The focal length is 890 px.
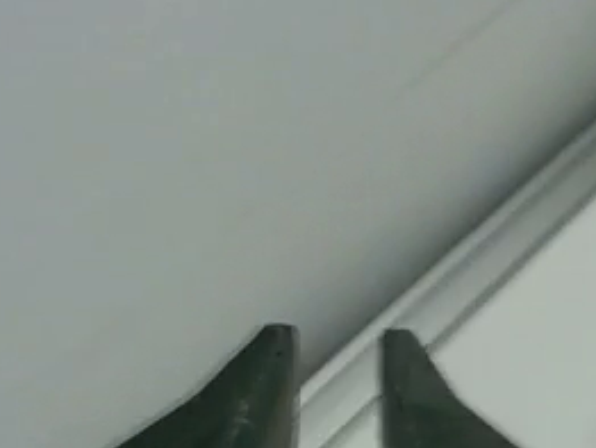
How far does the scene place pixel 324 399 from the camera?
550 mm

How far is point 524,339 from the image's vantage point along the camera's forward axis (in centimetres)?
55.8

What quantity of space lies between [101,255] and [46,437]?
0.344 feet

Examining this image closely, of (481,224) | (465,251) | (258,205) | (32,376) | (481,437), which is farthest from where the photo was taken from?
(481,224)

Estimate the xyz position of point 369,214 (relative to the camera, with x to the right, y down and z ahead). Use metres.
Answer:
(0.047, -0.006, 0.579)

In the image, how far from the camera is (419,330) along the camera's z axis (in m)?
0.572

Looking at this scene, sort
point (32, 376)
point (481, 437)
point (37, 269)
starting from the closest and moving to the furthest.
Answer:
point (481, 437) → point (37, 269) → point (32, 376)

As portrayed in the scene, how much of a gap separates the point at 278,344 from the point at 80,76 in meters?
0.265

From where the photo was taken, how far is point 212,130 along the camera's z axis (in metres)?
0.442

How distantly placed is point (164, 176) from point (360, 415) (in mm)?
198

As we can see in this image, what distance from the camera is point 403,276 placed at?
2.107 ft

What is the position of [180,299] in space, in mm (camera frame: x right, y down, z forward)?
(-62, 41, 485)

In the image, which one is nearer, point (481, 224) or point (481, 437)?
point (481, 437)

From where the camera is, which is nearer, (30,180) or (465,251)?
(30,180)

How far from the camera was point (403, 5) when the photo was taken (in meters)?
0.497

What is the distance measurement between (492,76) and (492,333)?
0.175 meters

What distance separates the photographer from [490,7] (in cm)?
55.7

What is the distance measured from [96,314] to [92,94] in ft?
0.388

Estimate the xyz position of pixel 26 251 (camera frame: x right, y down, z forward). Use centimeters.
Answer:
(-11.7, 1.2, 39.4)

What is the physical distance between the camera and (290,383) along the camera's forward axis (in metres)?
0.127

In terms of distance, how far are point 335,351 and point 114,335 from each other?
0.621 feet

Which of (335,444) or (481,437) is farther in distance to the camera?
(335,444)

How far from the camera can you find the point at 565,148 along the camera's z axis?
2.315 ft
